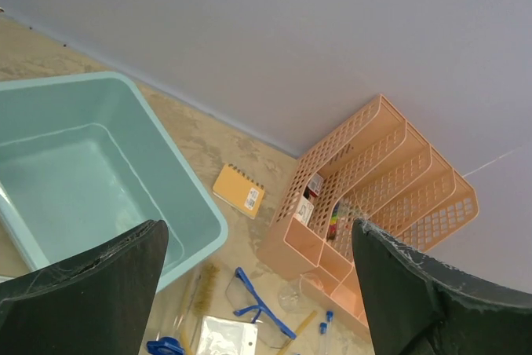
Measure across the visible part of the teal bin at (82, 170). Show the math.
Real span ≈ 21.9 cm
Opposite edges: (4, 225), (158, 121)
Apparent span = √((158 - 4)² + (225 - 121)²) = 186 px
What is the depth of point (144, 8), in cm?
58.0
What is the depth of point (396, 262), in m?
0.096
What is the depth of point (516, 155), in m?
0.871
